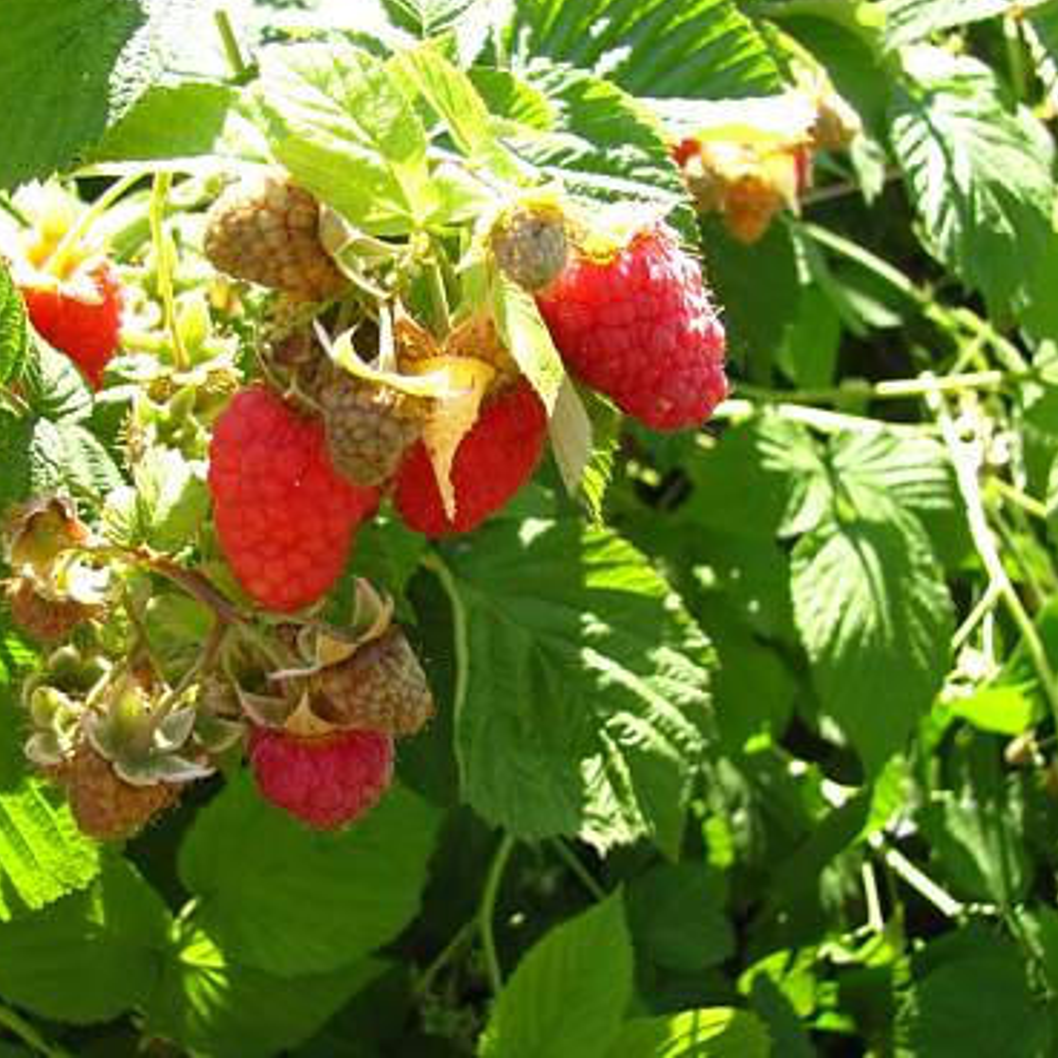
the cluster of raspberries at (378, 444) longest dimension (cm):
8.8
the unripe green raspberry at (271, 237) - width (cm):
1.1
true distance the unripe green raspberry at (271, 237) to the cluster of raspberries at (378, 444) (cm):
2.4
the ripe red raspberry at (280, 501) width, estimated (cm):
1.8
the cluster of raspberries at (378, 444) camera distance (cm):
31.4
